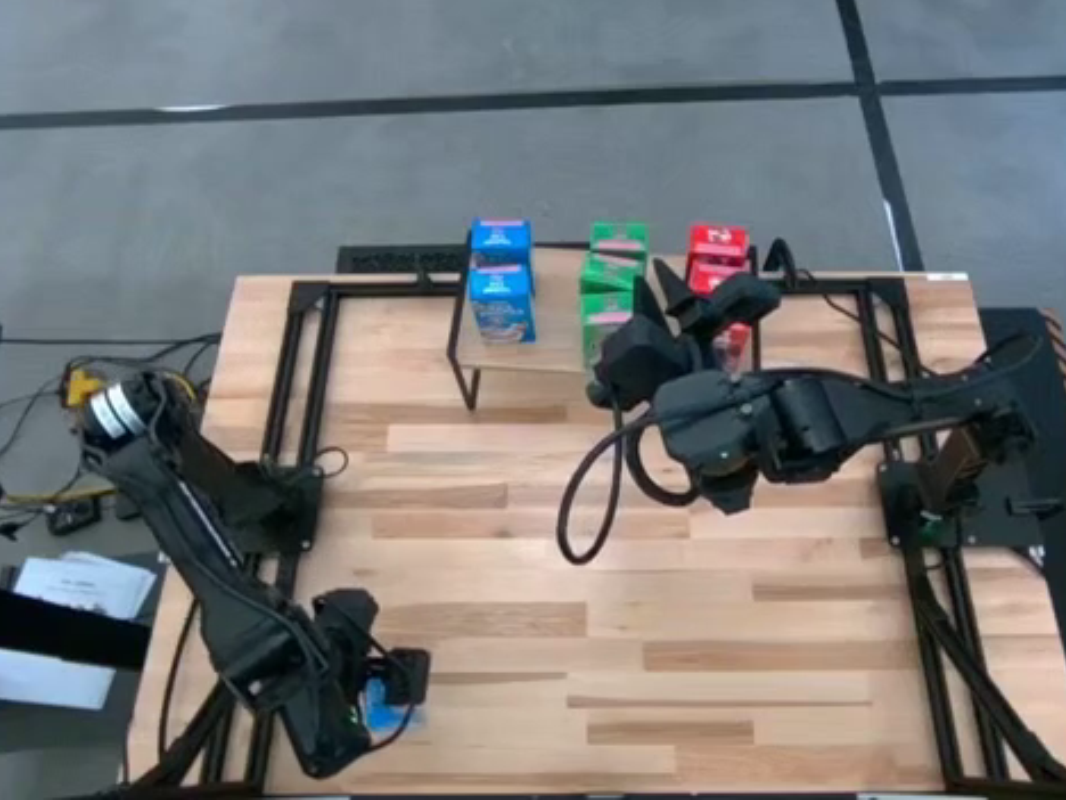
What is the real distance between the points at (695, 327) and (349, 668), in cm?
49.0
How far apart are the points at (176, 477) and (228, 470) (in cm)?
20.0
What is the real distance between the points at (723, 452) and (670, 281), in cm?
19.0
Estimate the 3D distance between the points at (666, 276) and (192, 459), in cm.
53.5
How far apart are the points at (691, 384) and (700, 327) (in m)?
0.114
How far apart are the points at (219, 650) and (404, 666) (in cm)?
19.9
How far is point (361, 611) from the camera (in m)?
0.768
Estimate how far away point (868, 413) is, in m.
0.557
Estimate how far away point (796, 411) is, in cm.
54.0
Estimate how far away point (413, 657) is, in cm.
75.3
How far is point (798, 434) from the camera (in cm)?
53.5
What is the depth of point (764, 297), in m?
0.549
